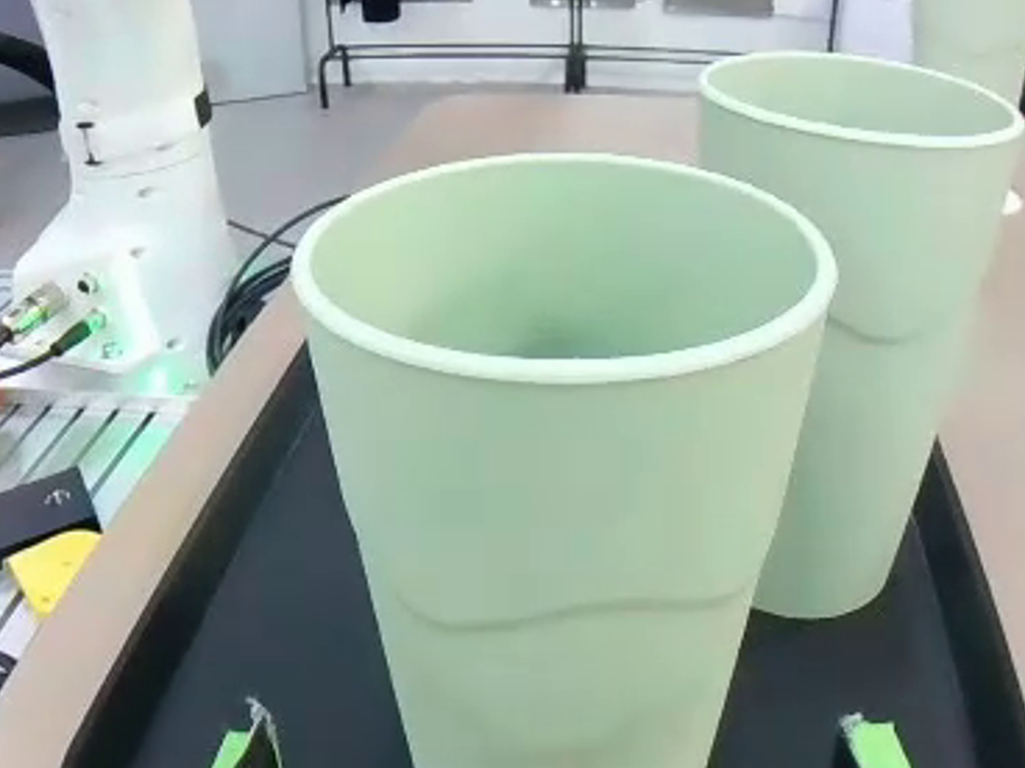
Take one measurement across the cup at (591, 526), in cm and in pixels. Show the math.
Real size: about 7.1 cm
Endpoints: (368, 578), (783, 482)
Apparent size = sqrt((783 - 368)^2 + (578 - 482)^2) = 426 px
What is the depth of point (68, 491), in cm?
58.2
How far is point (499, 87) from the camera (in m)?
3.87
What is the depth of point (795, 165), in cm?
22.1
